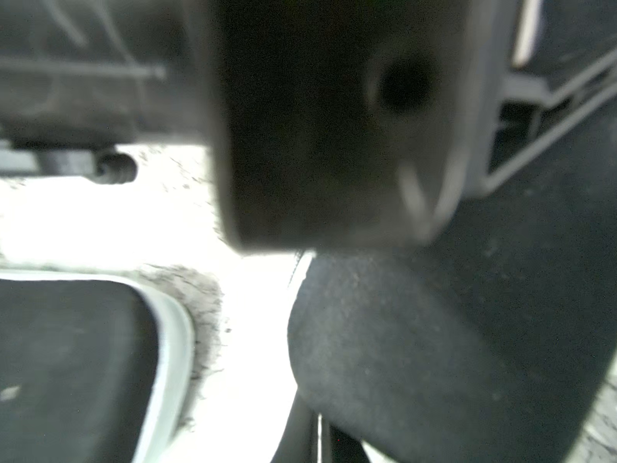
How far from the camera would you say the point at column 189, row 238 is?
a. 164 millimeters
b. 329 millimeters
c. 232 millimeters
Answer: a.
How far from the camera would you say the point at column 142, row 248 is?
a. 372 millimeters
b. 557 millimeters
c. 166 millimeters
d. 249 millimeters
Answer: c.
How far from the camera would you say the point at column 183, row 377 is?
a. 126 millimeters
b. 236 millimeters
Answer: a.
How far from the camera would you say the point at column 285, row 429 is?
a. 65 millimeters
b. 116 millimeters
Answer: a.
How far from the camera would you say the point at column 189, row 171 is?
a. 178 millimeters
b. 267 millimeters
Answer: a.
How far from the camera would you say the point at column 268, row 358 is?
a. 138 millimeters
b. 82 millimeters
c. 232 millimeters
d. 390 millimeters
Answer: a.
